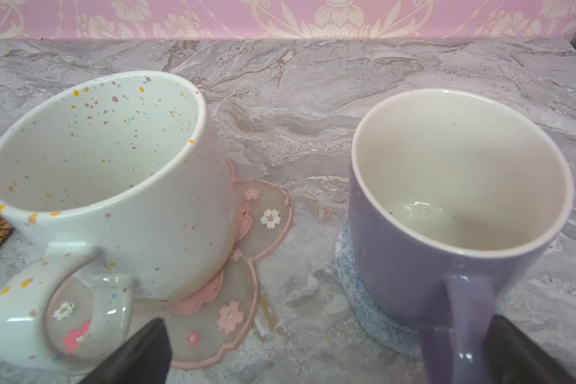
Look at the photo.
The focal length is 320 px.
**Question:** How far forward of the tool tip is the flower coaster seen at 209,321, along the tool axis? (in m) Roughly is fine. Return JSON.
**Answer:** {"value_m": 0.06}

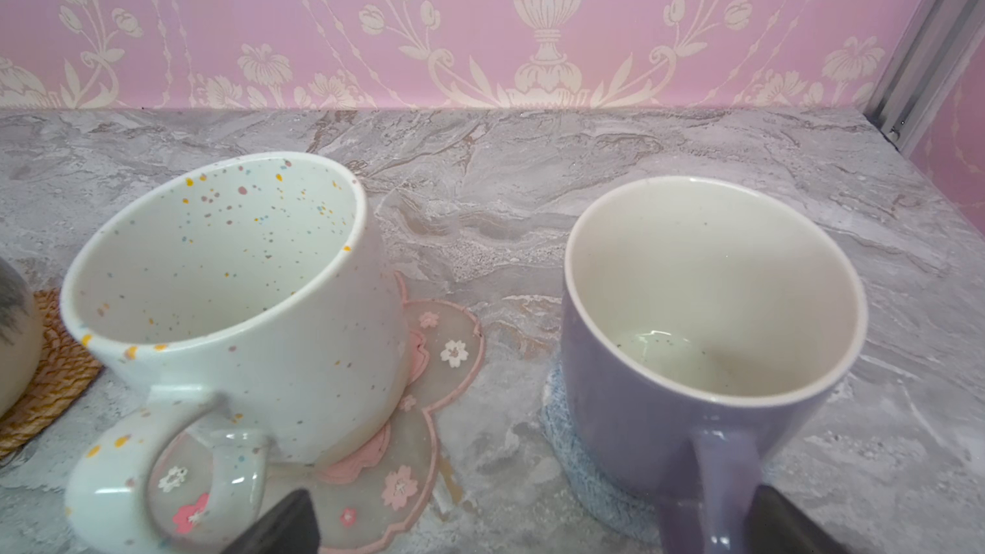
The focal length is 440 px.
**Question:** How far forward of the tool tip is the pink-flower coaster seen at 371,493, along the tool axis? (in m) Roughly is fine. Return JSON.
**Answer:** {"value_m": 0.06}

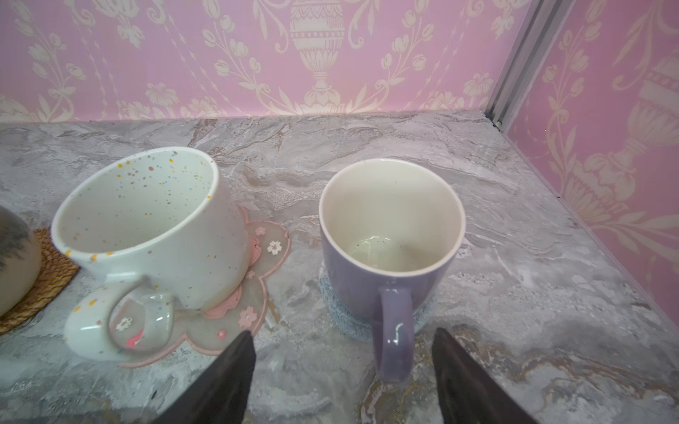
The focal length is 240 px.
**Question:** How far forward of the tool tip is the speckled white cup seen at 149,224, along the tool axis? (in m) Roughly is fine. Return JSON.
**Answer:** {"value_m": 0.11}

